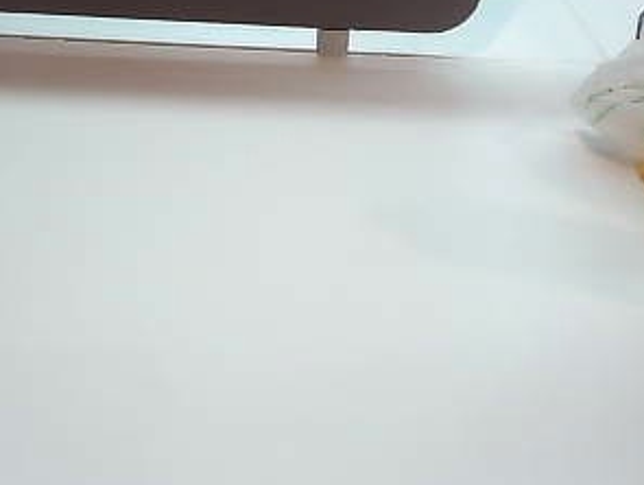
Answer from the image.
Of the surface at (123,376) and the surface at (461,31), the one farther from the camera is the surface at (461,31).
The surface at (461,31) and the surface at (16,149) sit about 361 millimeters from each other.
Checking the surface at (110,5) against the surface at (79,431), the farther from the camera turns out to be the surface at (110,5).
Ranking the surface at (186,291) and the surface at (16,149) by depth, the farther comes out as the surface at (16,149).
